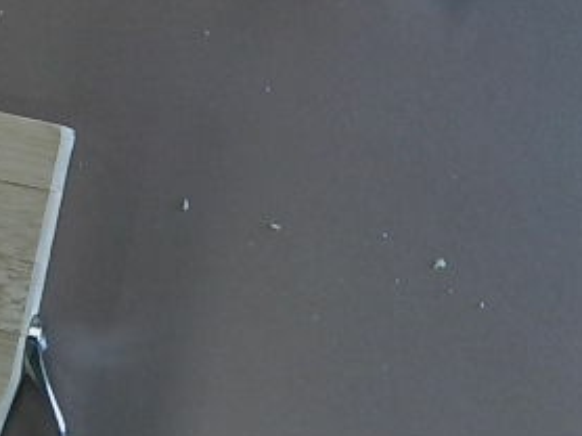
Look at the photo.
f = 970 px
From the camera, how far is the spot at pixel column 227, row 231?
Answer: Roughly 0.31m from the viewpoint.
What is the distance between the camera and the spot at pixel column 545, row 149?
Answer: Roughly 0.31m from the viewpoint.
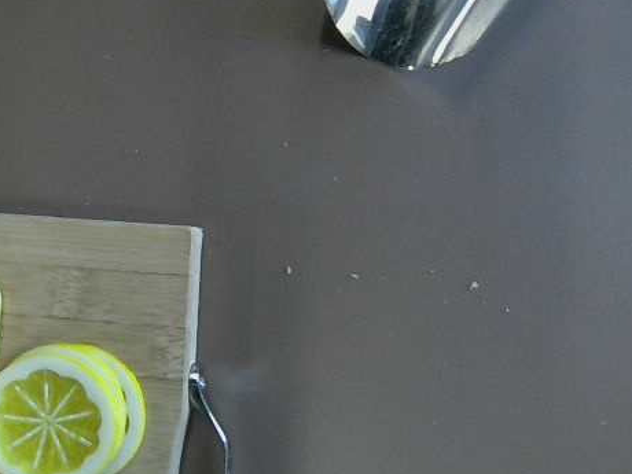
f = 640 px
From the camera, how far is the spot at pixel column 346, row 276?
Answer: Roughly 0.28m from the viewpoint.
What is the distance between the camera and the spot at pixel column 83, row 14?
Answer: Roughly 0.28m from the viewpoint.
